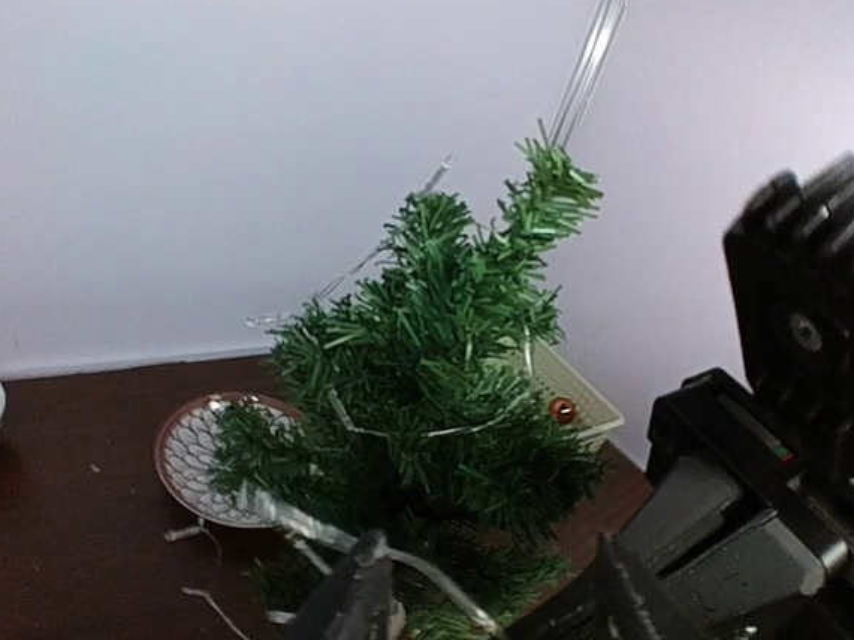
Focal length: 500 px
**The tree sits on which side of the fingers, left or right?**
Left.

**By how much should the gripper move forward to bring its tips level with the tree (millimetres)?**
About 120 mm.

